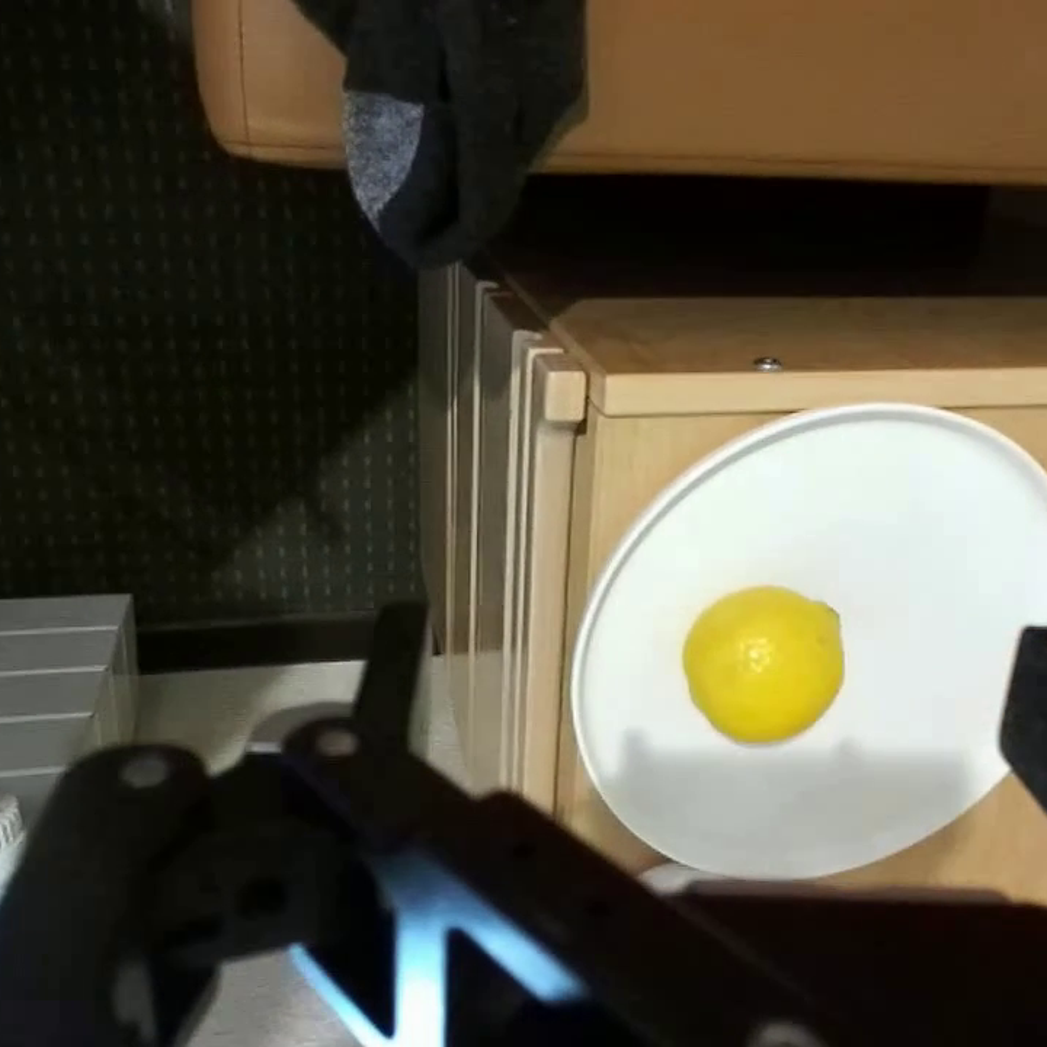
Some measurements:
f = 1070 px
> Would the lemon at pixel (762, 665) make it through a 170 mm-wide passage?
yes
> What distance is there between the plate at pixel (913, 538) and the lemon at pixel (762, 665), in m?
approximately 0.114 m
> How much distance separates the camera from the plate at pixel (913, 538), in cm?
approximately 51.8 cm
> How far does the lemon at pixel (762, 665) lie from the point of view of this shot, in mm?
approximately 464 mm
